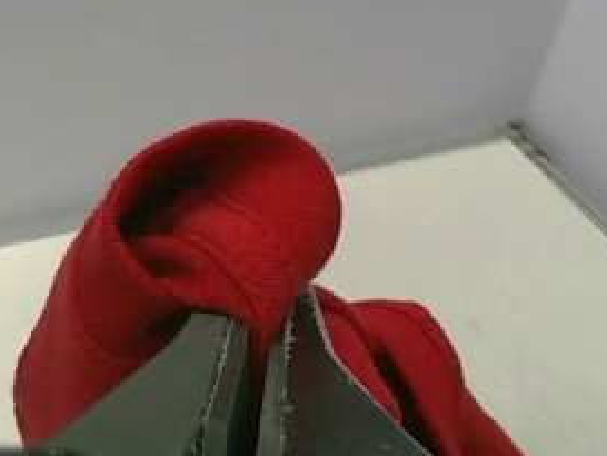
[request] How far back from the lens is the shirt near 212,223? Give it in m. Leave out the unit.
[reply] 0.128
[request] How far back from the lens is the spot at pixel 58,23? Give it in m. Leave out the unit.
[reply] 0.742
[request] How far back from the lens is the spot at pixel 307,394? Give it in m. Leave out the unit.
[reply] 0.094
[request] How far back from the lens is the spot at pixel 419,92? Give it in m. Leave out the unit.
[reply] 1.035
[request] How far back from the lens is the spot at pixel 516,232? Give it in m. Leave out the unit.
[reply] 0.996
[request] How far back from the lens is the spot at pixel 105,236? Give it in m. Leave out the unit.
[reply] 0.123
